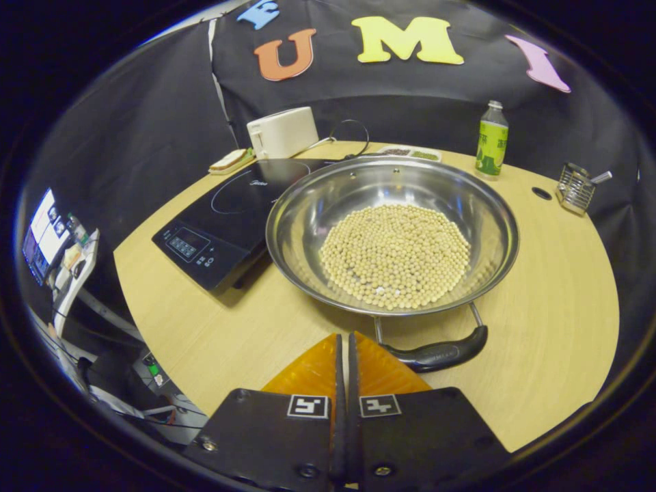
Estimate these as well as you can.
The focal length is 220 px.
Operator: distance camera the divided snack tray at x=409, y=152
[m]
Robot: 0.496 m.
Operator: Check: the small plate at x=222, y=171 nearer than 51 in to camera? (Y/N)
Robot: Y.
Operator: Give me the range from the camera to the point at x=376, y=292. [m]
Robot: 0.218 m.
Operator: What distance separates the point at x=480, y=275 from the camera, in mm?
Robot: 180 mm.
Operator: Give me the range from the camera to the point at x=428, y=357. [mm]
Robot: 125 mm.
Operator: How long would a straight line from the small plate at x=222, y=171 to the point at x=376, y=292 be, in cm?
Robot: 63.2 cm.
